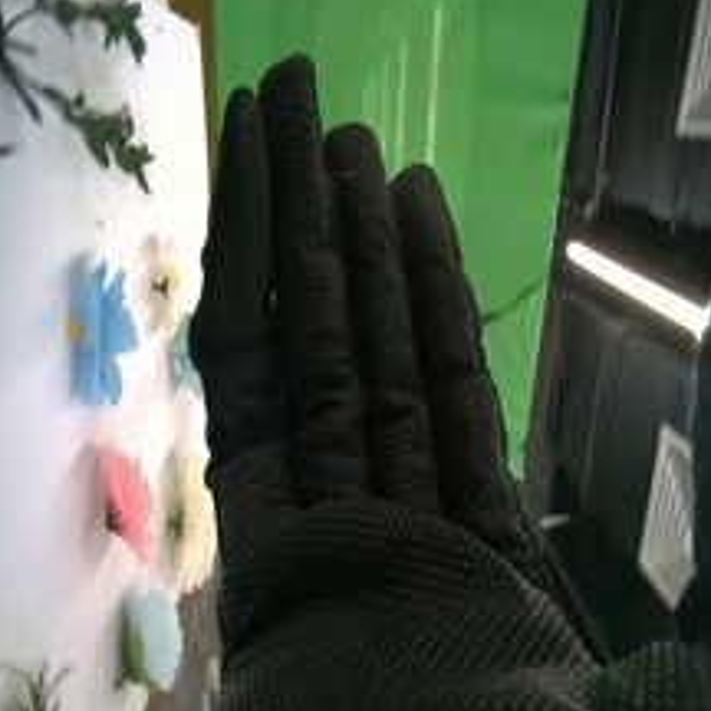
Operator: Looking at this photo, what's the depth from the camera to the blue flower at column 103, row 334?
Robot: Somewhere near 214 mm.
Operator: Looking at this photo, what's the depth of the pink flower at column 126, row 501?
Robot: Somewhere near 232 mm.
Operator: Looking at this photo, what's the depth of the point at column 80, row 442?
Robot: Somewhere near 211 mm.
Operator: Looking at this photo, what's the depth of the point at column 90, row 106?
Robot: Somewhere near 214 mm.
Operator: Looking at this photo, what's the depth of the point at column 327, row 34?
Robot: Somewhere near 1216 mm.
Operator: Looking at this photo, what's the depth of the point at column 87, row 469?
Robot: Somewhere near 217 mm.
